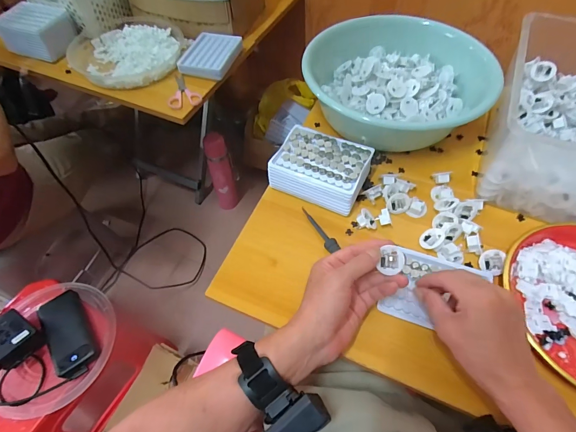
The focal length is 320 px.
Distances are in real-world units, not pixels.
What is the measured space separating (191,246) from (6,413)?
22.09 inches

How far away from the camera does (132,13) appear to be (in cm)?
69.0

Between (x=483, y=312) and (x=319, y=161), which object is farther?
(x=319, y=161)

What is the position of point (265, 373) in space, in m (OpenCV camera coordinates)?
(-0.022, 0.149, 0.295)

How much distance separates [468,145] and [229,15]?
0.50m

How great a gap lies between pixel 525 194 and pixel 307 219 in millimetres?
292

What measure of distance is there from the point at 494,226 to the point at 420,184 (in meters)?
0.13

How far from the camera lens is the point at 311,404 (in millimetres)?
291

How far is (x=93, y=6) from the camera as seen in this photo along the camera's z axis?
2.065ft

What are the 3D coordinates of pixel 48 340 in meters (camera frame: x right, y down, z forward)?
(-0.415, 0.216, 0.533)

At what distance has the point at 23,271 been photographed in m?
0.65

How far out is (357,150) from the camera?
1.528ft

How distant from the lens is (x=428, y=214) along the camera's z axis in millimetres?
463

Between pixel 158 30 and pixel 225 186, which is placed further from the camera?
pixel 225 186

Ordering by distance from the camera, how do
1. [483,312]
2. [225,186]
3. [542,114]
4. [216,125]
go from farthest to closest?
[216,125]
[225,186]
[542,114]
[483,312]

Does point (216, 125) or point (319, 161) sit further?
point (216, 125)

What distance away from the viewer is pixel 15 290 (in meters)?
0.65

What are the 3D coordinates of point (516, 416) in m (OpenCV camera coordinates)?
(0.199, 0.175, 0.276)

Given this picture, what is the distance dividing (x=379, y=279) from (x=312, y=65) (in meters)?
0.34

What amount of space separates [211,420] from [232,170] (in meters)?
0.72

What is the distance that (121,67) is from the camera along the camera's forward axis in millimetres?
621

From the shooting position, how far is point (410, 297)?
0.40 meters

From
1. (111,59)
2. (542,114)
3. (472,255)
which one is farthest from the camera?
(111,59)
